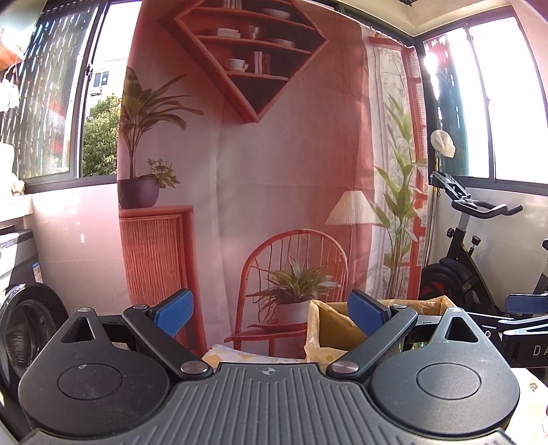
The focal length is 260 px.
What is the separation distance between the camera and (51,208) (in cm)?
78.3

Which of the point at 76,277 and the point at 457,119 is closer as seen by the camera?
the point at 76,277

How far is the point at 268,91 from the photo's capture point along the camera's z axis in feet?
2.28

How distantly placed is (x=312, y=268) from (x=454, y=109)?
5.469ft

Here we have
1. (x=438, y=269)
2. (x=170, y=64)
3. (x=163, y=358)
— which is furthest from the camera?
(x=438, y=269)

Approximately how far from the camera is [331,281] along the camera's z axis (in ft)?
2.92

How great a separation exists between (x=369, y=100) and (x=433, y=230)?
1096mm

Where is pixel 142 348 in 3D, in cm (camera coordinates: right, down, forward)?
(-4.2, 3.9, 7.2)

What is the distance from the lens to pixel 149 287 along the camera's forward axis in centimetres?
65.5

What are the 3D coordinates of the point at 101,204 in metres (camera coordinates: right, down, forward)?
(-0.675, -0.109, 0.868)

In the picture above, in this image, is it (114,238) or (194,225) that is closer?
(194,225)

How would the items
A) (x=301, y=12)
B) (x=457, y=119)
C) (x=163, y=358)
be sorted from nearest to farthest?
(x=163, y=358), (x=301, y=12), (x=457, y=119)

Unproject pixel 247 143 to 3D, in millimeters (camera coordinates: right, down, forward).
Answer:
(-61, -252, 704)

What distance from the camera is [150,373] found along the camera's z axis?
54mm

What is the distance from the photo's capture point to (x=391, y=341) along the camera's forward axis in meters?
0.07

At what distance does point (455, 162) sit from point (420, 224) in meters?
0.86

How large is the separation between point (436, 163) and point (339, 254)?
4.042 ft

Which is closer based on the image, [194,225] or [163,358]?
[163,358]

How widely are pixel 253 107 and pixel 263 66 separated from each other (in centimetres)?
14.9

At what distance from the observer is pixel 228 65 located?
2.101 ft

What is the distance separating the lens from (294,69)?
708 millimetres

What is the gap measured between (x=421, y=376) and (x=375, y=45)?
1204 millimetres

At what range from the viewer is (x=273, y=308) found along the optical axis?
823 millimetres
